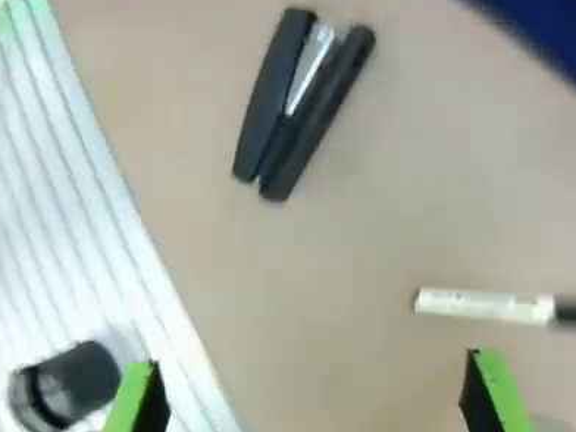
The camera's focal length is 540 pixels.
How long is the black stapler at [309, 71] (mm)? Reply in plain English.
close to 108 millimeters

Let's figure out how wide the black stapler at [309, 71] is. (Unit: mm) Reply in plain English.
Around 52 millimeters across.

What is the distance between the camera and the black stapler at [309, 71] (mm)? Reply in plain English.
Depth: 315 millimeters.

